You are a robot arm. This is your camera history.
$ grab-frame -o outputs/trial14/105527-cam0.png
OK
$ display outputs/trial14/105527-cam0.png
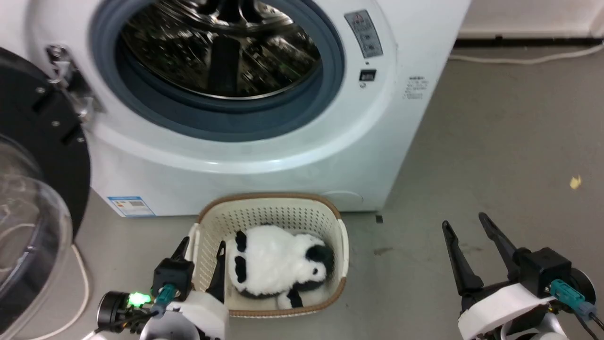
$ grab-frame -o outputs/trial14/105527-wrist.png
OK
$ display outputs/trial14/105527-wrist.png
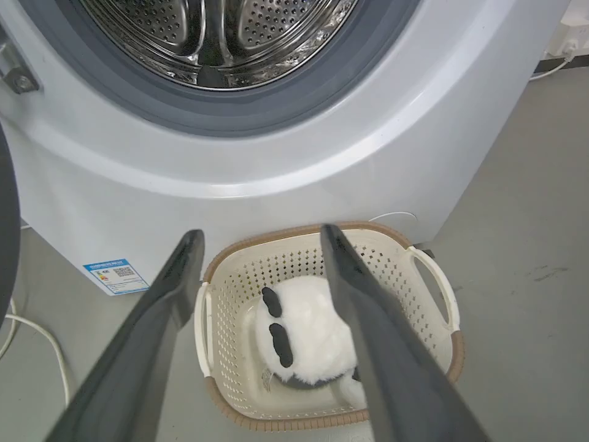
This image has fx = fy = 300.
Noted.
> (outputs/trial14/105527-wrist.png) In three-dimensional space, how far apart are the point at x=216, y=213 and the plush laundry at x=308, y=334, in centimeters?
19.7
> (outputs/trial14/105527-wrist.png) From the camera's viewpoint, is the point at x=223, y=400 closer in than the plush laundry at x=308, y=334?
yes
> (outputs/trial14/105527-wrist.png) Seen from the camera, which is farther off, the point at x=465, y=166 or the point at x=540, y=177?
point at x=540, y=177
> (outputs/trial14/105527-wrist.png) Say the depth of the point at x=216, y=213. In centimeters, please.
39.8
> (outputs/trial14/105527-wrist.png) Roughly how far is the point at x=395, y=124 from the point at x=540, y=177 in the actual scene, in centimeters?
57.1
